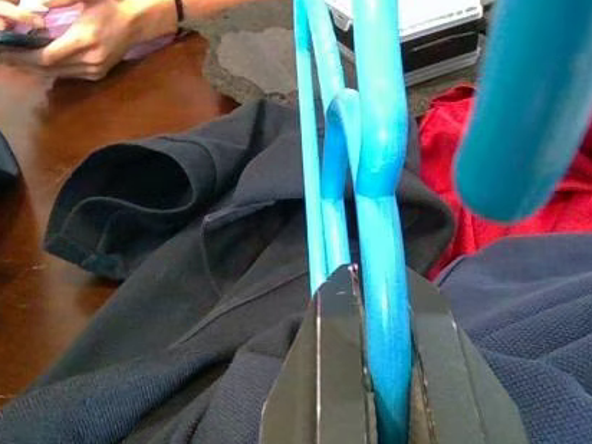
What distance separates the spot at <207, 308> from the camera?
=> I'd estimate 10.5 inches.
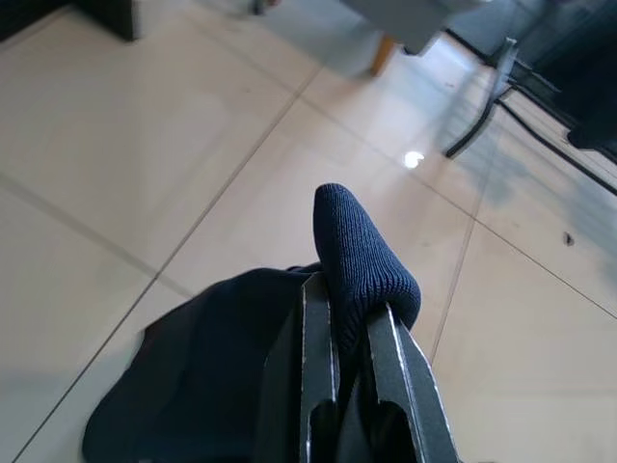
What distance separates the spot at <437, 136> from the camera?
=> I'd estimate 41.8 inches.
